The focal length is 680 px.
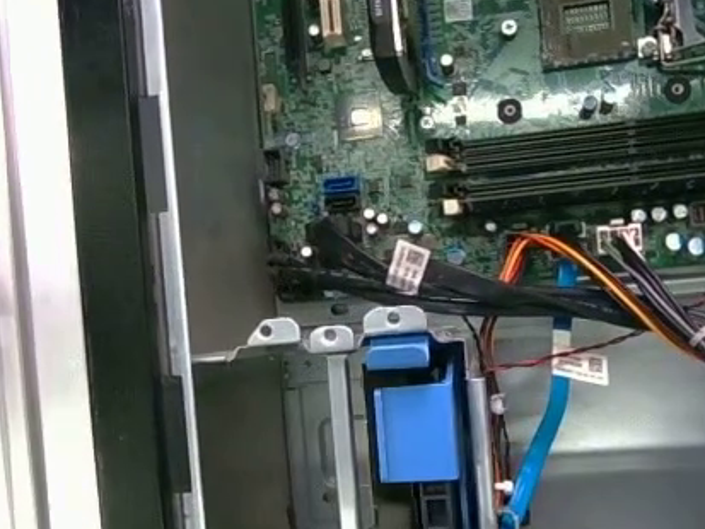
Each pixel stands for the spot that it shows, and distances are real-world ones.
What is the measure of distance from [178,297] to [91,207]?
33 millimetres

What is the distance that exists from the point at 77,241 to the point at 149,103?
4.2 centimetres

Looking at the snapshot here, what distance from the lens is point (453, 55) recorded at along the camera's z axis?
1.080 ft

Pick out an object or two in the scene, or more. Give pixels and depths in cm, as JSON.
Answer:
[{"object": "disk", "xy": [408, 424], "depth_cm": 18.0}]

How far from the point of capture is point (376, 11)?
266mm

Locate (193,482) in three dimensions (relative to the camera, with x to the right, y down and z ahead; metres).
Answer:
(-0.043, 0.059, 0.181)

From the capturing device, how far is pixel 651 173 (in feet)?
0.980

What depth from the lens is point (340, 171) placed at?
335mm

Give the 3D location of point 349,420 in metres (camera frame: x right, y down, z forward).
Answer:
(-0.001, 0.044, 0.187)

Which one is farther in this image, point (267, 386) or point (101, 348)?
point (267, 386)

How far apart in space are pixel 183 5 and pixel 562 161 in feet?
0.571

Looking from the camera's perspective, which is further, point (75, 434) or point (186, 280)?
point (75, 434)

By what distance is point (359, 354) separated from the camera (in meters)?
0.189

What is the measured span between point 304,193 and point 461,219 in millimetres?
78

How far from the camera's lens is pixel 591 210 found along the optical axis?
30.4cm

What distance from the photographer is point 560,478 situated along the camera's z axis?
0.320 meters

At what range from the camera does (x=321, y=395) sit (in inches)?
13.44

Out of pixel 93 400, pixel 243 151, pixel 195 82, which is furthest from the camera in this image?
pixel 243 151
